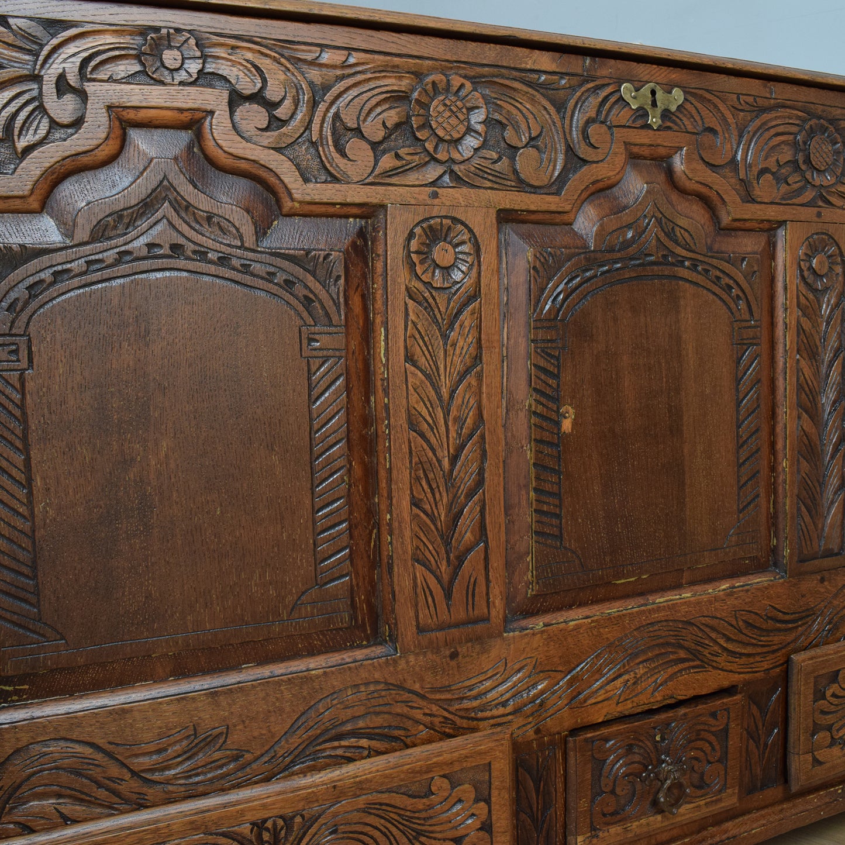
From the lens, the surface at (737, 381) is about 117.3 cm away.
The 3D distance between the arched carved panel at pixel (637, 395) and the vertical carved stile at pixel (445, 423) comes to 20.3 cm.
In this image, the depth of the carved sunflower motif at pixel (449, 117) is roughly 102.5 cm.
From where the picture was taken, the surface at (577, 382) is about 109.5 cm away.
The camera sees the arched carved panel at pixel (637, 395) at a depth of 112.0 cm.
